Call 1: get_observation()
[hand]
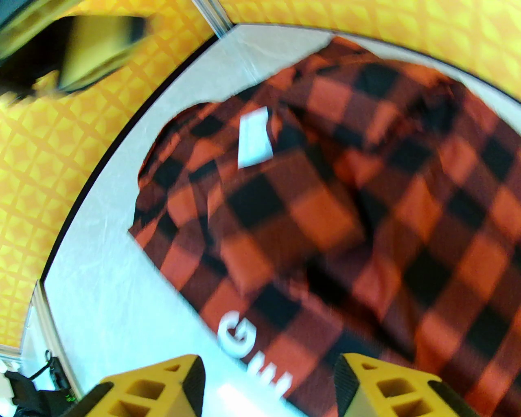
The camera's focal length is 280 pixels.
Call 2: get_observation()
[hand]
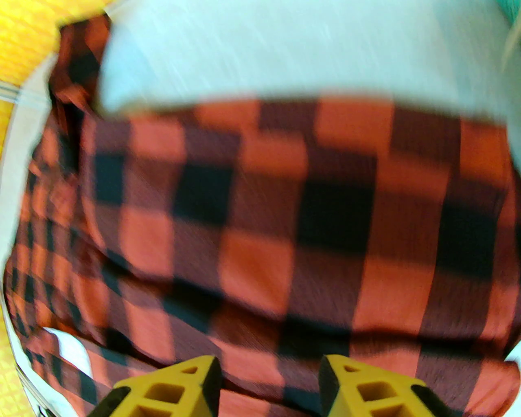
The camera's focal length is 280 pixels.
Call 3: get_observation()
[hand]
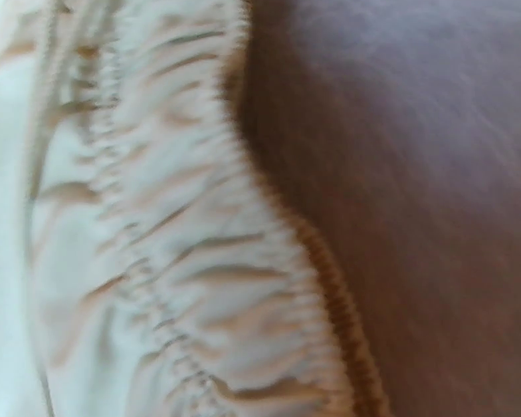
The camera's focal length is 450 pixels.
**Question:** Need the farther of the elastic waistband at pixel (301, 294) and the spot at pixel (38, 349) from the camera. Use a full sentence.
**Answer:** Out of the elastic waistband at pixel (301, 294) and the spot at pixel (38, 349), the one further from the camera is the spot at pixel (38, 349).

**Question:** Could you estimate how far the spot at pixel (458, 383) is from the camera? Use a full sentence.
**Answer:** The spot at pixel (458, 383) is at a depth of 8.0 cm.

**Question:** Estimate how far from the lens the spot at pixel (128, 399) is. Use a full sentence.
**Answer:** The estimated depth of the spot at pixel (128, 399) from the camera is 11.6 cm.

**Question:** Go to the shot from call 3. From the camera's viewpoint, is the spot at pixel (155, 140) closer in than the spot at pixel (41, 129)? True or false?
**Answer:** True

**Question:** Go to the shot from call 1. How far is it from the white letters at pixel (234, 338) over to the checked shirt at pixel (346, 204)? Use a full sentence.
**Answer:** The white letters at pixel (234, 338) and the checked shirt at pixel (346, 204) are 15.0 cm apart.

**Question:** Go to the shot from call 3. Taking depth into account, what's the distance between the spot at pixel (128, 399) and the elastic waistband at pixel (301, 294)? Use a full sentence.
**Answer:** A straight line from the spot at pixel (128, 399) to the elastic waistband at pixel (301, 294) would be 6.8 cm long.

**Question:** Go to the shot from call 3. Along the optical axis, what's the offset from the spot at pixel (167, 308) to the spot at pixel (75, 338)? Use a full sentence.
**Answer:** The camera's distance to the spot at pixel (75, 338) is greater than its distance to the spot at pixel (167, 308) by 2.0 cm.

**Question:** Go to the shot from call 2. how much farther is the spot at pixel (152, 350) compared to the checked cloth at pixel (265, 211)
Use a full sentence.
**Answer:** The depth of the spot at pixel (152, 350) exceeds that of the checked cloth at pixel (265, 211) by 2.5 cm.

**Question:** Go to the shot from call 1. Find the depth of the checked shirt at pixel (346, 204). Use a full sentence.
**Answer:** The range from the camera to the checked shirt at pixel (346, 204) is 21.0 cm.

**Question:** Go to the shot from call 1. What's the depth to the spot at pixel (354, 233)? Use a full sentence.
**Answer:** The spot at pixel (354, 233) is at a depth of 20.3 cm.

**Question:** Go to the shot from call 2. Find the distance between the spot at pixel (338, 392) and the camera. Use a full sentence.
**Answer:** The range from the camera to the spot at pixel (338, 392) is 6.5 cm.

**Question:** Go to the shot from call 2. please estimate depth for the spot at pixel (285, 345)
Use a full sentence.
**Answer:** From where the picture was taken, the spot at pixel (285, 345) is about 13.3 cm away.

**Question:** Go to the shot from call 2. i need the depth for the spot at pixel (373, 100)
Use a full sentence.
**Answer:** The image puts the spot at pixel (373, 100) at a depth of 12.9 cm.

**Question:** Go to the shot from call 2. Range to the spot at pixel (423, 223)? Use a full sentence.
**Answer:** Seen from the camera, the spot at pixel (423, 223) lies at a depth of 11.4 cm.

